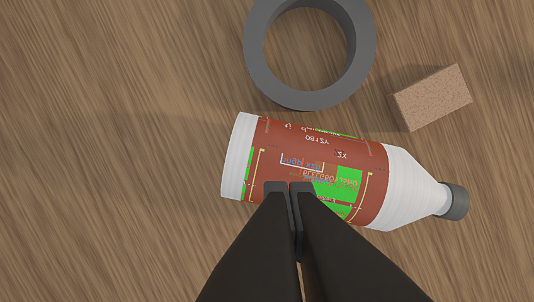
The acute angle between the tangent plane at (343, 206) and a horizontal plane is 26 degrees.
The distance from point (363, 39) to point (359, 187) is 12.0 centimetres.
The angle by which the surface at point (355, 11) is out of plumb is 90 degrees.
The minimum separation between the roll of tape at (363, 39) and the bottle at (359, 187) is 1.3 centimetres.
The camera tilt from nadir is 6 degrees.
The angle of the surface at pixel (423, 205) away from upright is 59 degrees.
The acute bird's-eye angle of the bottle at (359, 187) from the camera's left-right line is 12 degrees.
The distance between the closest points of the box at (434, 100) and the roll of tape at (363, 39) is 3.0 centimetres.
